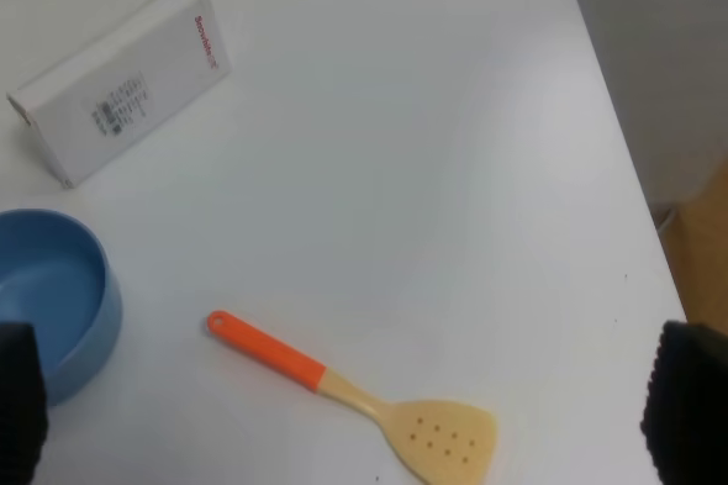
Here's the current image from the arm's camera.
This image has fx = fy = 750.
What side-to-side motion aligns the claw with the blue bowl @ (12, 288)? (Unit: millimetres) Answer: 196 to the left
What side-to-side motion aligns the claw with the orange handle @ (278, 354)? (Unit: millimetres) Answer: 28 to the left
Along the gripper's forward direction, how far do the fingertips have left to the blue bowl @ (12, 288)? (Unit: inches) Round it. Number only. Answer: 13
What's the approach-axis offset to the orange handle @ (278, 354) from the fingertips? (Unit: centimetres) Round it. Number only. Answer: 27
